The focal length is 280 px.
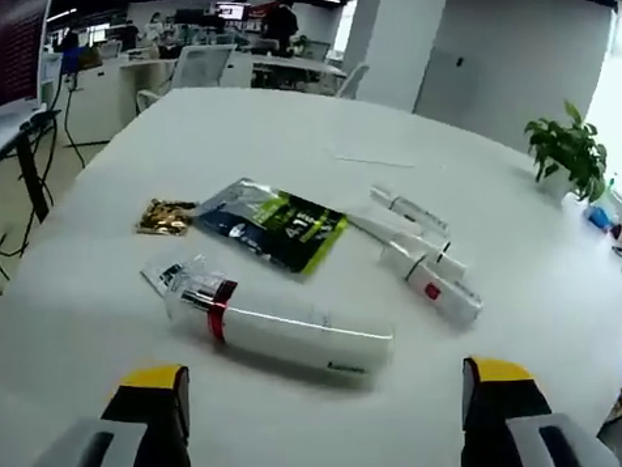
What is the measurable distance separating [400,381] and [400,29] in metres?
3.09

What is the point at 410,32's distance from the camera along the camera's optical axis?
7.191 feet

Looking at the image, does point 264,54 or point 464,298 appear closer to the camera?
point 464,298

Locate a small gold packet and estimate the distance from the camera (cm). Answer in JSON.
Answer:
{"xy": [165, 216], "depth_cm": 29.0}

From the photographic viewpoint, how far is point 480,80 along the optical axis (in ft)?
7.67

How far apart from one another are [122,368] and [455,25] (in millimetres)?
4151

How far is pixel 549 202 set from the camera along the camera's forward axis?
0.66m

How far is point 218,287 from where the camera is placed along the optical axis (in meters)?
0.19

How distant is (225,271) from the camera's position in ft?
0.82

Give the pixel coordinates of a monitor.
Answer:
[1,54]

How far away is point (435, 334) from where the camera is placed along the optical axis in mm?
230

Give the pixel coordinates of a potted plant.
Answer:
[567,148]

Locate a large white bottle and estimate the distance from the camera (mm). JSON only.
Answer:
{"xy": [284, 328], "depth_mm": 174}

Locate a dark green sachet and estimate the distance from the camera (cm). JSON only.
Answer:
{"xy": [269, 221], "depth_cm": 31.0}

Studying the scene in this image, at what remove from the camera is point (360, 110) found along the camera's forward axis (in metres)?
0.88

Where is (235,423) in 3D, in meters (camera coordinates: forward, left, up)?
(0.147, 0.052, -0.125)

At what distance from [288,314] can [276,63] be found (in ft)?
7.92

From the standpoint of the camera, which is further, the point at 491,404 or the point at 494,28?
the point at 494,28

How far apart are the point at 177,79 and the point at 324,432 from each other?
5.575 feet

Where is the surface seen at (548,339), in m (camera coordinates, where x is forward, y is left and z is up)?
(0.231, -0.295, -0.133)

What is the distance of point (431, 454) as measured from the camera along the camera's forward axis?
13.9cm

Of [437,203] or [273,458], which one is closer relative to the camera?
[273,458]
